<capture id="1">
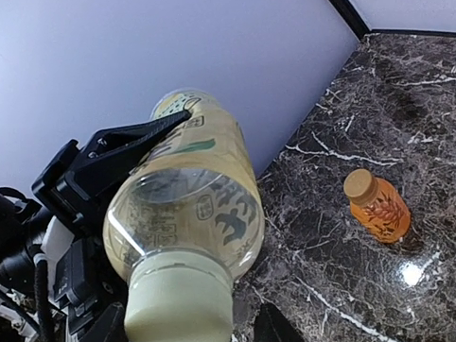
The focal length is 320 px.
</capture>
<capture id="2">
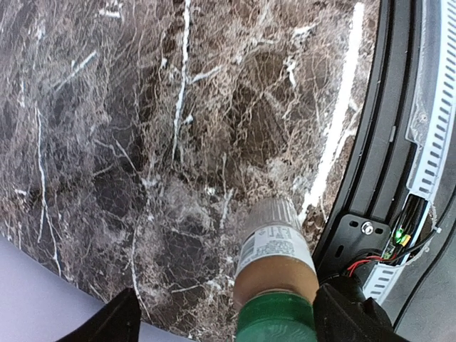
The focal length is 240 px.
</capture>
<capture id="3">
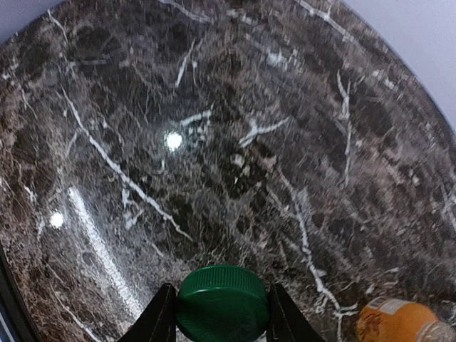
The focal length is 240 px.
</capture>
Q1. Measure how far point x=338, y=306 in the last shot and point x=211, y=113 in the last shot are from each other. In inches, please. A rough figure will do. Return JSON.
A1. {"estimate_in": 11}

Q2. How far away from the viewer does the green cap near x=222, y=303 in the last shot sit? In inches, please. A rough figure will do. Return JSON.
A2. {"estimate_in": 3}

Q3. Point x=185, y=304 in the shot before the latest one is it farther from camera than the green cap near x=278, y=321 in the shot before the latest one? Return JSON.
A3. {"estimate": true}

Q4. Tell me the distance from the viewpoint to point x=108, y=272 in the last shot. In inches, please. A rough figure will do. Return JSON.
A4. {"estimate_in": 9}

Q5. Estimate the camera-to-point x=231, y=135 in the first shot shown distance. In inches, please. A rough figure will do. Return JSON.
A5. {"estimate_in": 6}

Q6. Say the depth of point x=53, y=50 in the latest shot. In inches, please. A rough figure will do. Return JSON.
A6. {"estimate_in": 12}

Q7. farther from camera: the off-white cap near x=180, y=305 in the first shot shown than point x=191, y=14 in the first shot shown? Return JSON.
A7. {"estimate": false}

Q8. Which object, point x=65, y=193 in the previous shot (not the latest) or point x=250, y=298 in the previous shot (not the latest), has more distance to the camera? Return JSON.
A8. {"estimate": "point x=65, y=193 in the previous shot (not the latest)"}

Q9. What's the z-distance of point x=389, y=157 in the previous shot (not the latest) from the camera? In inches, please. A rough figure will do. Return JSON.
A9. {"estimate_in": 9}

